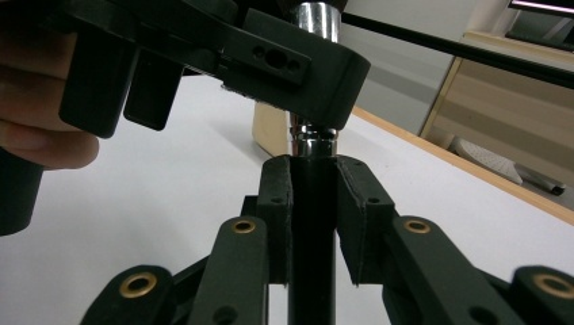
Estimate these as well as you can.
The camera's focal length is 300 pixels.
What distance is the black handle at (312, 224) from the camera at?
About 0.085 m
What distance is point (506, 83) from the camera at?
About 1.167 m
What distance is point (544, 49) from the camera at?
About 1.083 m
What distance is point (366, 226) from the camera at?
About 0.070 m
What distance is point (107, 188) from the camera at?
About 0.242 m
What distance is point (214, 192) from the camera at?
About 0.264 m
